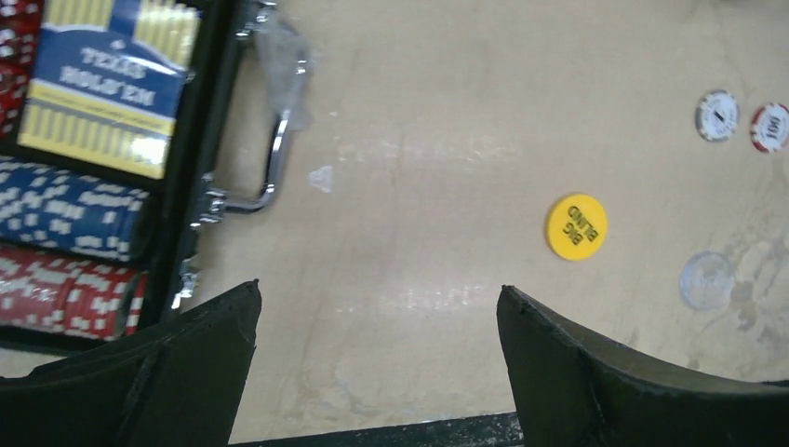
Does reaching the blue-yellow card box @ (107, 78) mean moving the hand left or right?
Left.
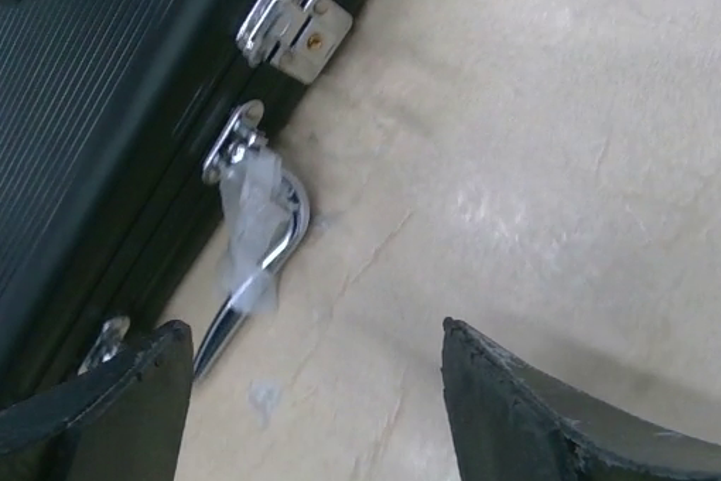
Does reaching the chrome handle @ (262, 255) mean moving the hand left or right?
Left.
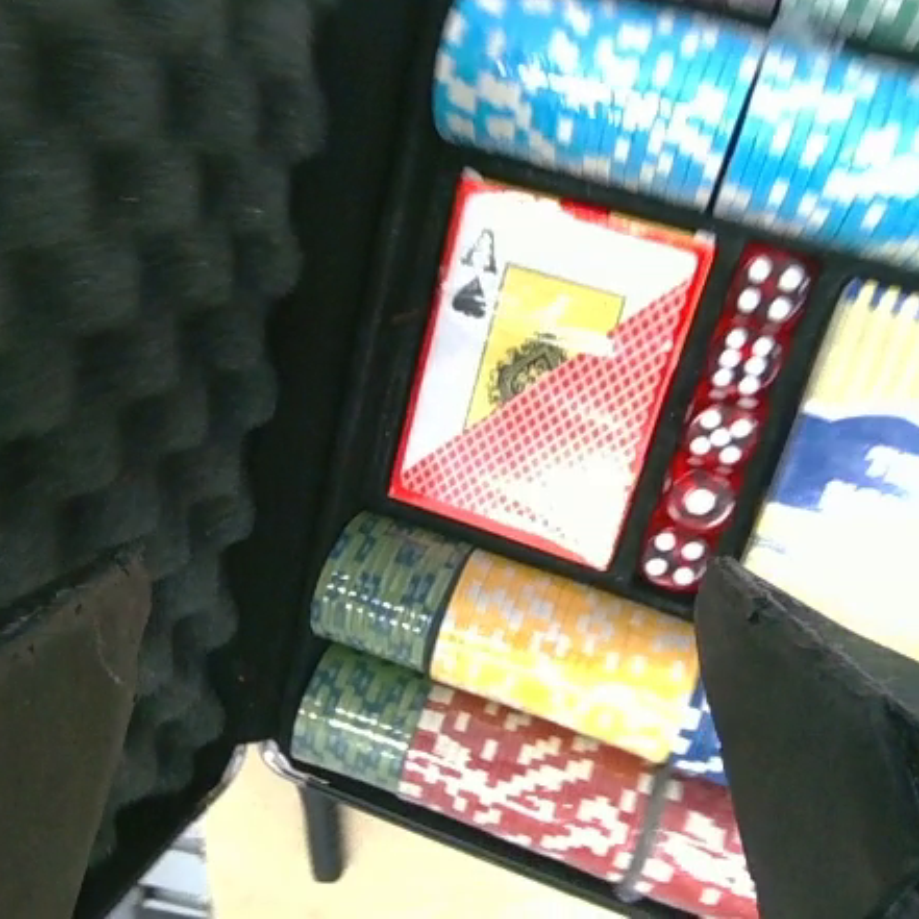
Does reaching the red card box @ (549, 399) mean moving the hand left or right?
Right.
